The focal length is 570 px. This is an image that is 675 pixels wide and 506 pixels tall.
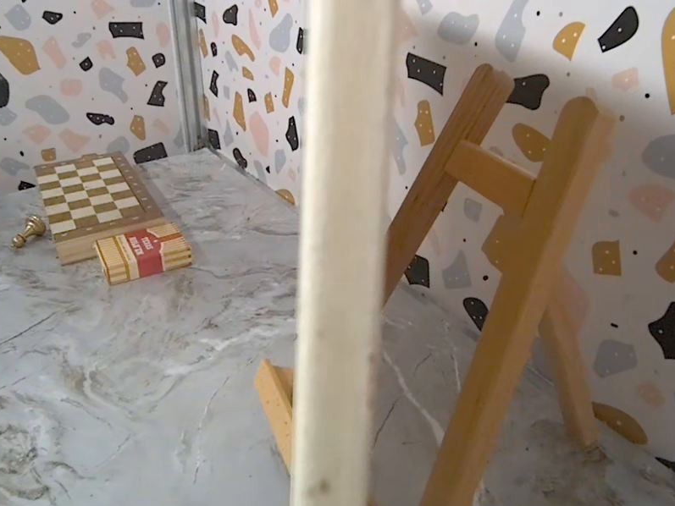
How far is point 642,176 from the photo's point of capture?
39.7 cm

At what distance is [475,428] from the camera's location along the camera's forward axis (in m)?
0.24

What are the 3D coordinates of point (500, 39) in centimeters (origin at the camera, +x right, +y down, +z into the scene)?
(13.0, -16.0, 46.0)

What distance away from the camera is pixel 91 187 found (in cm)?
71.8

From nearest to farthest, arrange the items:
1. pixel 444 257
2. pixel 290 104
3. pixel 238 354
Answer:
pixel 238 354 < pixel 444 257 < pixel 290 104

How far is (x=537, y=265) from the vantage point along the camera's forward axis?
0.774 feet

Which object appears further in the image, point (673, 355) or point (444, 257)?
point (444, 257)

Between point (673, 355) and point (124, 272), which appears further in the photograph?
point (124, 272)

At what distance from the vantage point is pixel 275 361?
0.49 m

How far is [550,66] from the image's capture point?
430 mm

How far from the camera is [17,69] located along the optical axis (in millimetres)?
807

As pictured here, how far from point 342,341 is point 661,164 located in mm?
393

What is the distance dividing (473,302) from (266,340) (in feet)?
0.66

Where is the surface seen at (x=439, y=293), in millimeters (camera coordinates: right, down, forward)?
(103, 38, 587)

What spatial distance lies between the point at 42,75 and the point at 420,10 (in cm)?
60.0

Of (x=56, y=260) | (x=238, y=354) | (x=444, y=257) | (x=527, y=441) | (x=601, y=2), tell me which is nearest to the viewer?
(x=601, y=2)

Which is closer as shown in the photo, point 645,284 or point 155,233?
point 645,284

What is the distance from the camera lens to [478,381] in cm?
25.0

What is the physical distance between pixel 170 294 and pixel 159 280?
33 mm

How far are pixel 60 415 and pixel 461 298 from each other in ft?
1.20

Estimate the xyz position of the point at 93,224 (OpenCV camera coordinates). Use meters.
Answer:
(-0.276, -0.030, 0.631)

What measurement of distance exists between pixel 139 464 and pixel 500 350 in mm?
274

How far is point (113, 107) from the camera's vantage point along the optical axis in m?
0.90
